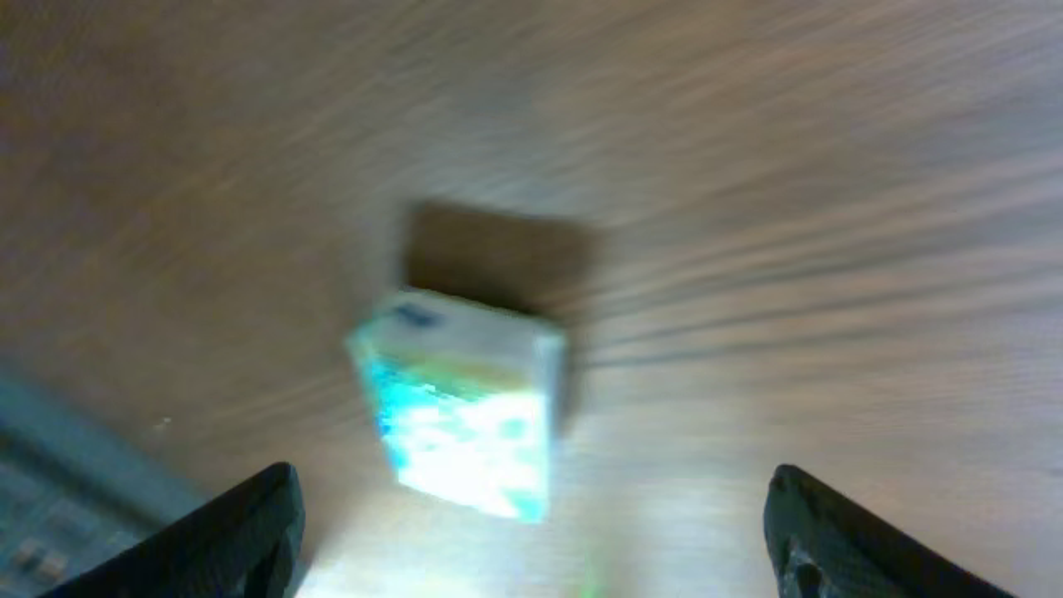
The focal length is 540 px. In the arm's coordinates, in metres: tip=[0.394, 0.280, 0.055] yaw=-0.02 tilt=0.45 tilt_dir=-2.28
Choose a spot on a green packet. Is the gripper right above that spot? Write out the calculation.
Green packet: at (455, 357)
Going straight down, the gripper lands at: (599, 274)
Error right in the image ≈ -0.030 m
Error up in the image ≈ -0.016 m
Image right, in the arm's axes = (cos(yaw), sin(yaw)) = (cos(-0.02), sin(-0.02)) = (1.000, -0.020)
Image up, in the arm's axes = (-sin(yaw), cos(yaw)) = (0.020, 1.000)
Move = error right · image right + error up · image up = -0.030 · (1.000, -0.020) + (-0.016) · (0.020, 1.000) = (-0.030, -0.015) m
Goal = tip + move = (0.394, 0.280) + (-0.030, -0.015) = (0.364, 0.265) m
Length of the move = √((-0.030)² + (-0.015)²) = 0.034 m
Lined up (within 0.02 m)? 0.034 ≥ 0.02, so no
